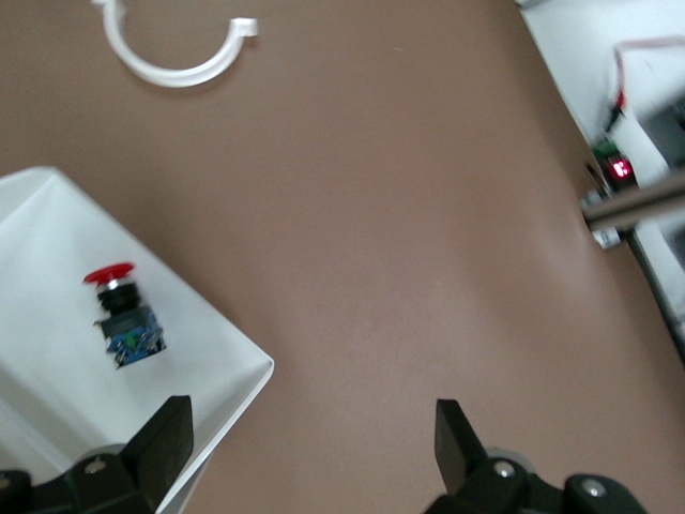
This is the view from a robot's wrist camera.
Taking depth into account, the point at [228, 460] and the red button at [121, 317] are 24.7 centimetres apart.
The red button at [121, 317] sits 32.9 centimetres from the camera.
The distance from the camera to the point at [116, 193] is 50.3 centimetres.
